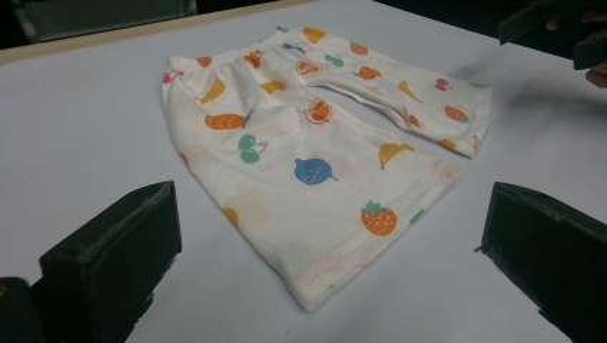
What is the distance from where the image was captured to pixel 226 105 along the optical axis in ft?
0.921

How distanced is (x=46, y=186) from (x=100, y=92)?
122 mm

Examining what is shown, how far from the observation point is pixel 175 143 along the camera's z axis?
0.236m

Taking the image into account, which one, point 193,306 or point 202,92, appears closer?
point 193,306

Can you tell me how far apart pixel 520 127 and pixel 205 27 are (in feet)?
1.322

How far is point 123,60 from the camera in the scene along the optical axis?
33.2 cm

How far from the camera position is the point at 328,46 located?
411 mm

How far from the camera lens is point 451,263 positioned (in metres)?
0.181

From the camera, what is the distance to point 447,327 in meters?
0.152

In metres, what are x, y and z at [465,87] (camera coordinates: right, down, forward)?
(0.191, -0.097, 0.358)

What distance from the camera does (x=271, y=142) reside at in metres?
0.246

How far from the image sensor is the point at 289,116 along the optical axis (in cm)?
26.6

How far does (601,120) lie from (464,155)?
0.670 ft

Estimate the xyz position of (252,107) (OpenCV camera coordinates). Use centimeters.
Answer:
(-4.4, -5.6, 27.4)

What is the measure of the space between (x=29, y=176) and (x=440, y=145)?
1.006 ft

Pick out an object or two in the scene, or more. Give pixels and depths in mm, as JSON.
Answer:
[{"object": "shorts", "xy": [315, 136], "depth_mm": 256}]

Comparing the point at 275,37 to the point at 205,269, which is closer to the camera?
the point at 205,269
